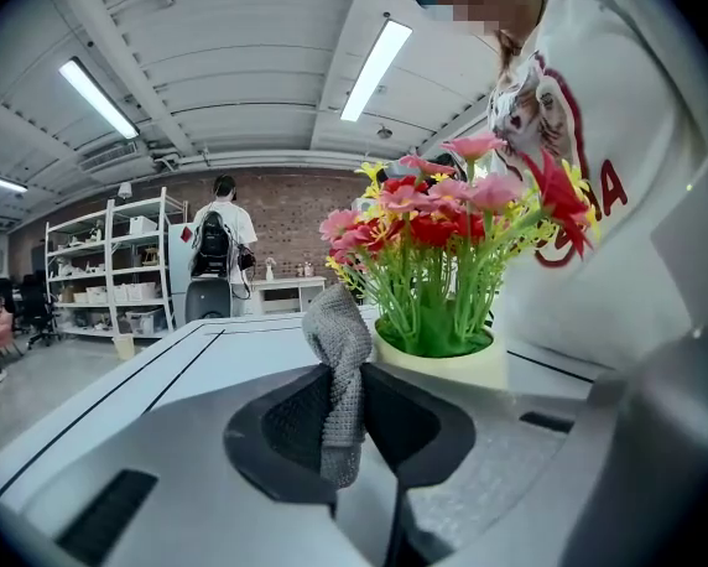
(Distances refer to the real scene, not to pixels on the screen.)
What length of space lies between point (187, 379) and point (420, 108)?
3183 millimetres

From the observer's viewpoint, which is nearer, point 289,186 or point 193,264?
point 193,264

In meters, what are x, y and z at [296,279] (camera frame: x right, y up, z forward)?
(-0.830, 0.059, 2.621)

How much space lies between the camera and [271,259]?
2.551 m

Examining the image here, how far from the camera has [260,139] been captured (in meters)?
2.220

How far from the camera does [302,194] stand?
276.1 centimetres

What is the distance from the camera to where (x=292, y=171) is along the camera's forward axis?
265.6cm

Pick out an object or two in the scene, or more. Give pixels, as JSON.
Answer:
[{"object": "flower pot", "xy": [446, 364]}]

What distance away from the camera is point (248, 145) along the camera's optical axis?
2288 mm

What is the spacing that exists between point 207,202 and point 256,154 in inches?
42.80

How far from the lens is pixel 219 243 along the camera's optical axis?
3.507 feet

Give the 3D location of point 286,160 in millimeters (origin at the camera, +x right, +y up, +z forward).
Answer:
(-1008, 1870, 2393)

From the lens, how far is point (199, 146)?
1.964 m

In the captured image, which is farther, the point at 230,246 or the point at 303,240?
the point at 303,240

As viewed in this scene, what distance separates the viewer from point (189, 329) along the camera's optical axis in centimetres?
34.8

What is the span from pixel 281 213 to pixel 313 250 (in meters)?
0.787

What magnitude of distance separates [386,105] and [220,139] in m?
2.472

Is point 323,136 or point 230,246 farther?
point 323,136
